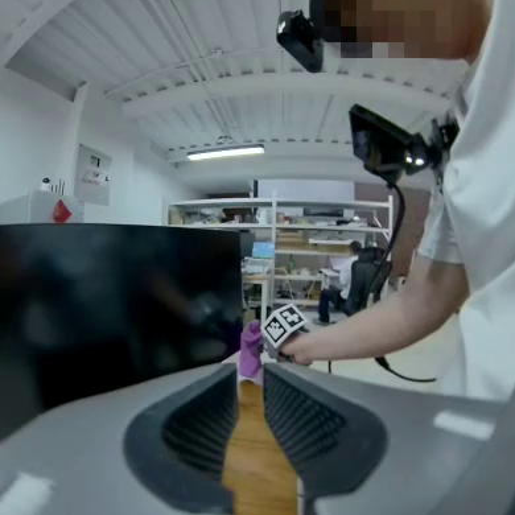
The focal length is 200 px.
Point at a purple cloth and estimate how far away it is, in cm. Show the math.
Pixel: (251, 336)
Edge pixels: (249, 378), (252, 321)
Span in the image = sqrt((252 - 249)^2 + (378 - 321)^2) = 57 px
Actual span: about 17.0 cm
Distance from the camera = focal length * actual span / span in the image = 200 * 17.0 / 57 = 59.6 cm
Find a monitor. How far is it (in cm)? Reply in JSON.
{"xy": [61, 314], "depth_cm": 23.0}
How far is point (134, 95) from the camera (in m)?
1.676
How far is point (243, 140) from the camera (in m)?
2.864
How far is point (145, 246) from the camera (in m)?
0.344
